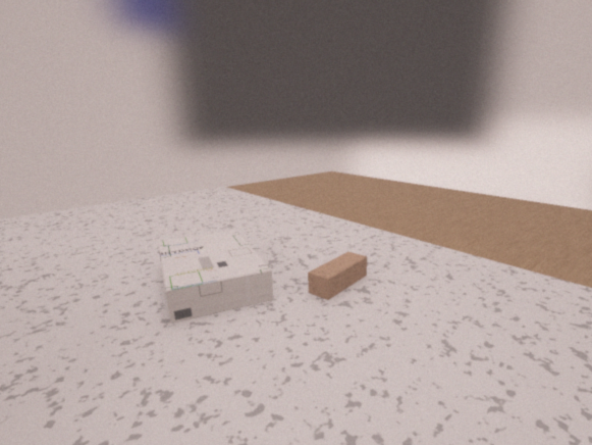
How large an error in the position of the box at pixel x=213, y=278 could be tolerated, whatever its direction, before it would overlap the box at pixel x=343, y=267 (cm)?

Around 2.5 centimeters.

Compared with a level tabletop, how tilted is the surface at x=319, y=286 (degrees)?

Around 90°.

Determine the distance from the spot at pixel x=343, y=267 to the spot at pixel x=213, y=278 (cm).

Around 8.9 centimeters.

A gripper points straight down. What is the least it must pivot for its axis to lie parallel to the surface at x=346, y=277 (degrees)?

Around 0°.

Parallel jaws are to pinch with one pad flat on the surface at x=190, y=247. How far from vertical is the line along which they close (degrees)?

Around 0°.

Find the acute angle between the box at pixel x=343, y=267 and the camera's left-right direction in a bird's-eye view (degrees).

Around 48°.

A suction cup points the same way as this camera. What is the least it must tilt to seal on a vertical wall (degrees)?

Around 16°.

